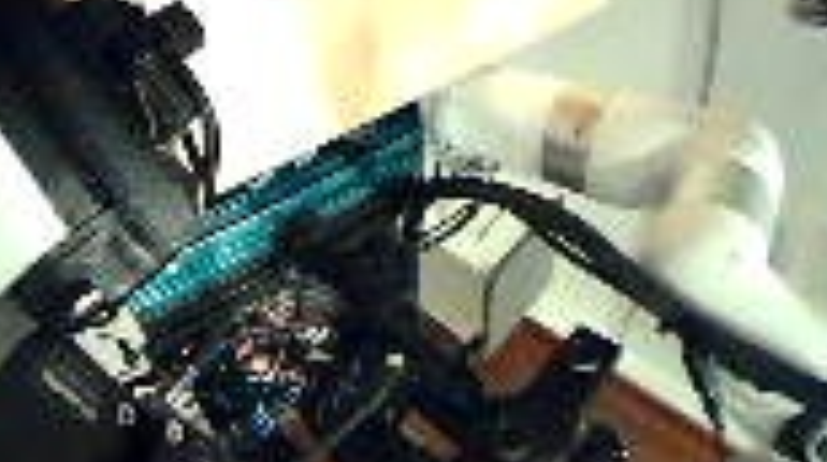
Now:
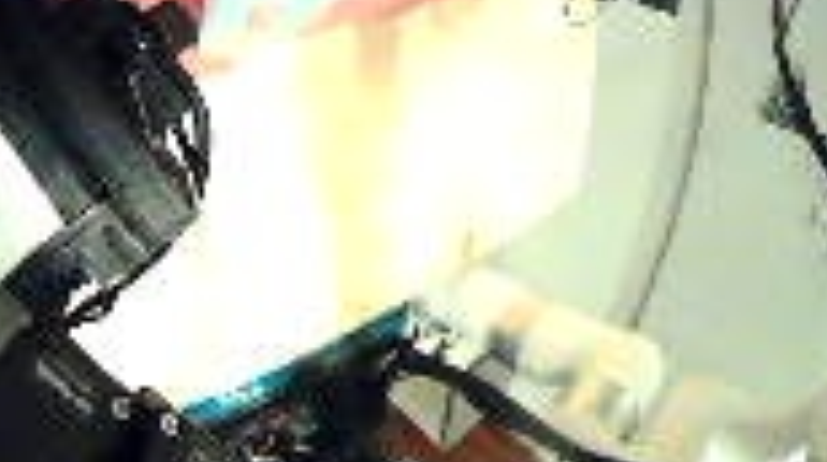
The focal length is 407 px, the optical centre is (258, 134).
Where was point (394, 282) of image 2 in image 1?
[391, 62]
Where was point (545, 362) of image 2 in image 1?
[623, 173]
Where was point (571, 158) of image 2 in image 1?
out of view
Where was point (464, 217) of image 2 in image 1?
out of view
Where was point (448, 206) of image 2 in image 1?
out of view
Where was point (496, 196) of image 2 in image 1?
out of view
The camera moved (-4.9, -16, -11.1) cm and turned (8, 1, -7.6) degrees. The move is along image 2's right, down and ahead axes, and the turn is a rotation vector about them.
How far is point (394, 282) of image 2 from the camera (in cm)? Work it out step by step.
Match in image 1: (391, 62)
Lens distortion: too large to triangulate
Depth ≈ 41.5 cm
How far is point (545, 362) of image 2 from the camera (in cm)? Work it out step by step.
Match in image 1: (623, 173)
Lens distortion: too large to triangulate
Depth ≈ 34.7 cm
